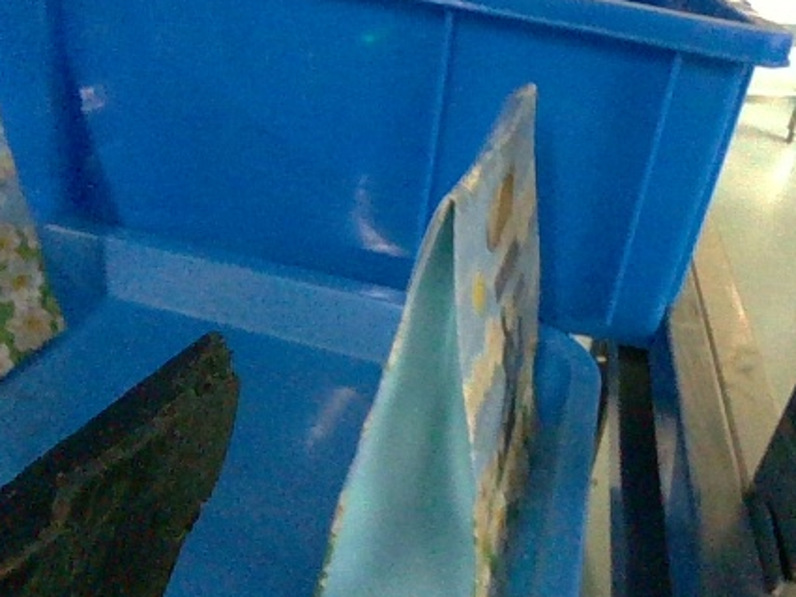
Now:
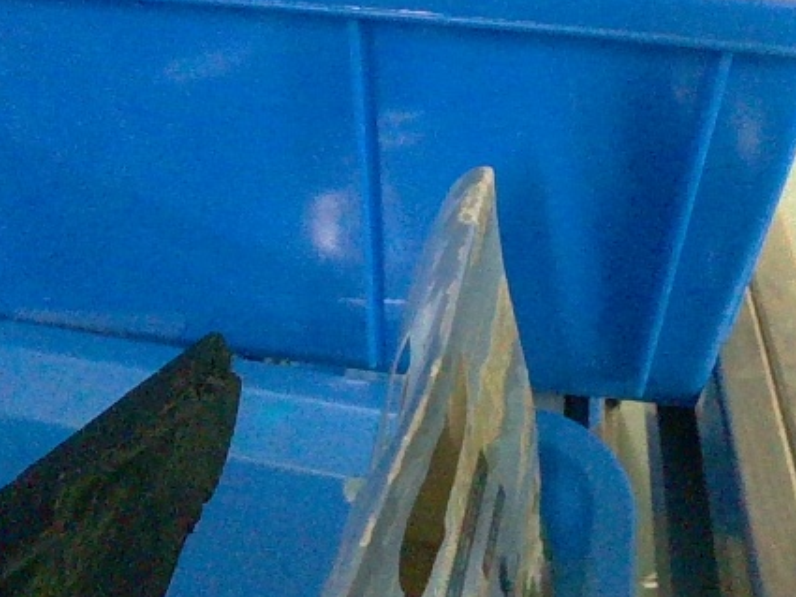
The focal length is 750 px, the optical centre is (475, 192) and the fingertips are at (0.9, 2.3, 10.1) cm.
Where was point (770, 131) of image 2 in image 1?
[707, 113]
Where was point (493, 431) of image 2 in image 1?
[522, 237]
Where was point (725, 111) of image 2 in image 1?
[676, 95]
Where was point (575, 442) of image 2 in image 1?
[560, 340]
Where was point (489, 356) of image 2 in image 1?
[526, 184]
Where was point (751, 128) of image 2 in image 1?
[694, 109]
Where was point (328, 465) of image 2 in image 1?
[366, 351]
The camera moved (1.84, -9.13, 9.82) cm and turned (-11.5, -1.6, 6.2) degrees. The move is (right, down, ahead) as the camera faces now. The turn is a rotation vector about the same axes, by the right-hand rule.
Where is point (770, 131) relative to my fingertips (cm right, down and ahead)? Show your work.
In image 1: (707, 113)
Lens distortion: small
Corrected for the turn = (707, 113) rotated by (11.5, 1.6, -6.2) degrees = (723, -74)
Shift in y = -74 - 131 = -205 px
Pixels from centre = -74 - 192 = -266 px
Depth = (focal length * move down - pixels from centre * move ahead) / shift = (750 * (-9.13) - (-266) * 9.82) / (-205) = (-6847.5 - (-2612.12)) / (-205) = -4235.38 / (-205) = 20.7 cm
Right of the camera = (x - centre x) * depth / focal length = (770 - 475) * 20.7 / 750 = 8.1 cm
Down from the camera = (y - centre y) * depth / focal length = (131 - 192) * 20.7 / 750 = -1.7 cm
Offset = (right, down, depth) - fingertips = (8.1, -1.7, 20.7) - (0.9, 2.3, 10.1) = (7.2, -4.0, 10.6) cm
Between the fingers? no
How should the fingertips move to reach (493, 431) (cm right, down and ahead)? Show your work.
In image 1: (522, 237)
Lens distortion: small
Corrected for the turn = (522, 237) rotated by (11.5, 1.6, -6.2) degrees = (540, 79)
Shift in y = 79 - 431 = -352 px
Pixels from centre = 79 - 192 = -113 px
Depth = (focal length * move down - pixels from centre * move ahead) / shift = (750 * (-9.13) - (-113) * 9.82) / (-352) = (-6847.5 - (-1109.66)) / (-352) = -5737.84 / (-352) = 16.3 cm
Right of the camera = (x - centre x) * depth / focal length = (493 - 475) * 16.3 / 750 = 0.4 cm
Down from the camera = (y - centre y) * depth / focal length = (431 - 192) * 16.3 / 750 = 5.2 cm
Offset = (right, down, depth) - fingertips = (0.4, 5.2, 16.3) - (0.9, 2.3, 10.1) = (-0.5, 2.9, 6.2) cm
Between the fingers? no
